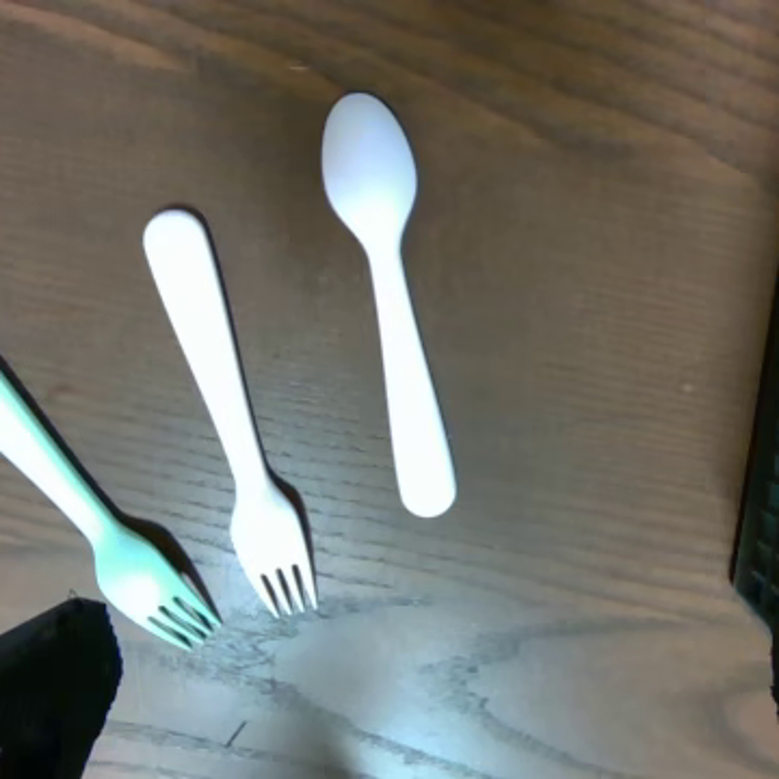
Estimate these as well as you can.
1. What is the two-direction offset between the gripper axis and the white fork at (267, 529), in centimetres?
6.4cm to the left; 9.5cm down.
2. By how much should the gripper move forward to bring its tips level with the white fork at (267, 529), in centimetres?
Approximately 14.9cm.
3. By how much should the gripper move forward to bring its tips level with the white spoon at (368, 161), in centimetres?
Approximately 19.6cm.
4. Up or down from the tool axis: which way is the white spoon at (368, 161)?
Up.
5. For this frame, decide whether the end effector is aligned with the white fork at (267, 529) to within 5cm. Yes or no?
No.
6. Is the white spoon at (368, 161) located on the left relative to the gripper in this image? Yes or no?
Yes.
